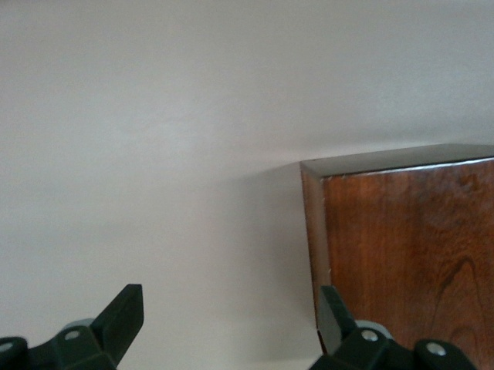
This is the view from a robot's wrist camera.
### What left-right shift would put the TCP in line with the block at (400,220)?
18.2 centimetres to the right

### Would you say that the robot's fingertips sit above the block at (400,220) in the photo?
no

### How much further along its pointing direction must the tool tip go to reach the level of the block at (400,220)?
17.8 centimetres

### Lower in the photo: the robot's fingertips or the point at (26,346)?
the point at (26,346)

